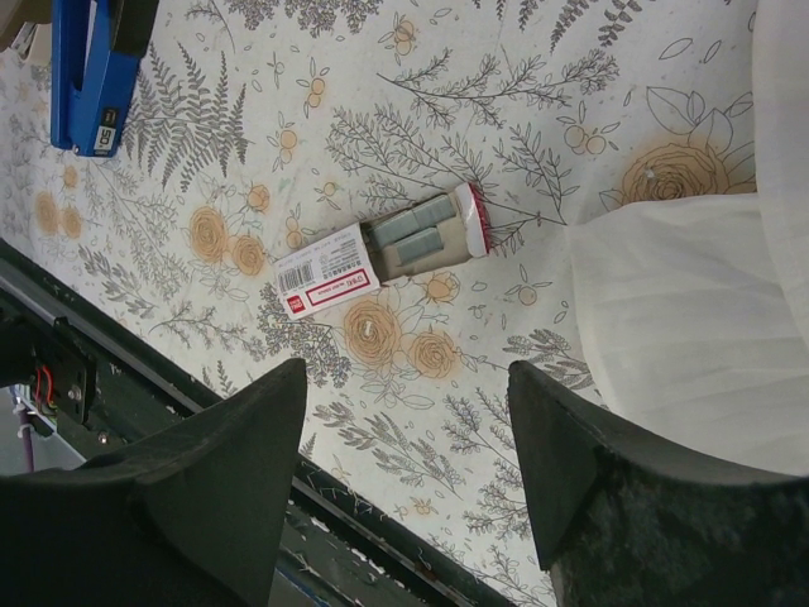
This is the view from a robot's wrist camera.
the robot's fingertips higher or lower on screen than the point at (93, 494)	Higher
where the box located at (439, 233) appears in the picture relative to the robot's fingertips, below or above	Above
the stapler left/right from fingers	Left by 9.0 inches
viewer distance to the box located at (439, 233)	10.3 inches
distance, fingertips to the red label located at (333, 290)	5.6 inches
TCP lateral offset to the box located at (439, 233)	Right by 0.6 inches
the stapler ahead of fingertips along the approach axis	10.3 inches
